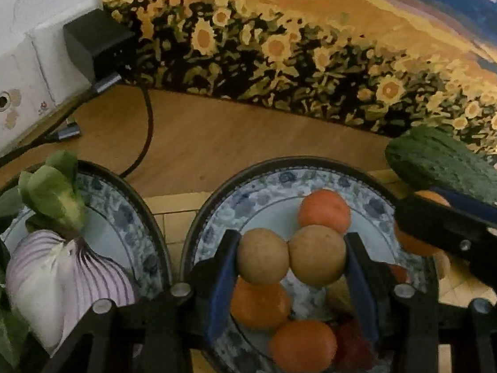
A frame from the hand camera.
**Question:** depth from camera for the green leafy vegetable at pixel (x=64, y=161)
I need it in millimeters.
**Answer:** 123

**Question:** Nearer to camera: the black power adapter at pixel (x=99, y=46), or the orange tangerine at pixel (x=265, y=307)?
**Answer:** orange tangerine

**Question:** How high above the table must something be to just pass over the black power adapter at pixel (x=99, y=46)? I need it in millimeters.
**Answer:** 87

